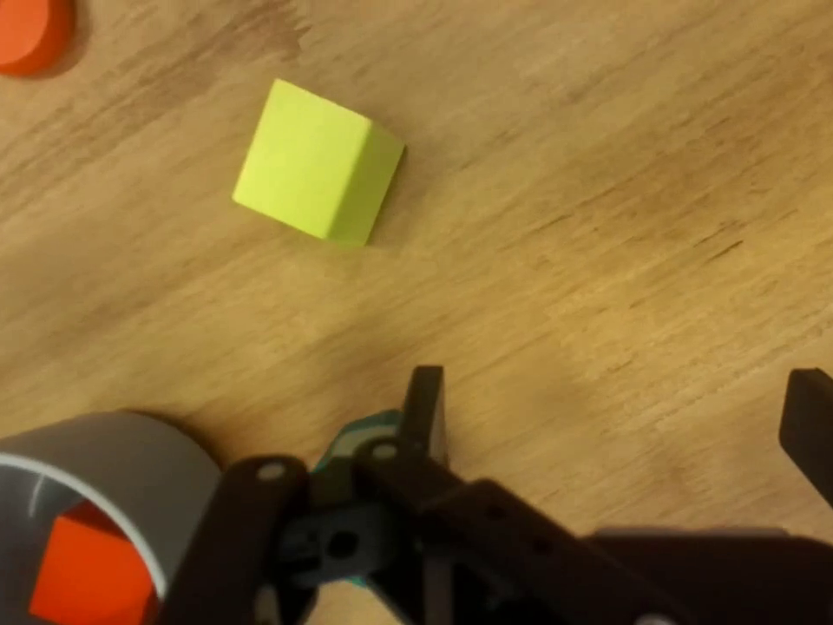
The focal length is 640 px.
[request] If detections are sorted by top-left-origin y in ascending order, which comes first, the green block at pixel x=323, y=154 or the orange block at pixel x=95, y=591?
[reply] the green block
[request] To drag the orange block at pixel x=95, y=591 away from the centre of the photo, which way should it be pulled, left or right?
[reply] left
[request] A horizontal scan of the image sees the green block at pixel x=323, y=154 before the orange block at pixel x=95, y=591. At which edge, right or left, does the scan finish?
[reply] left
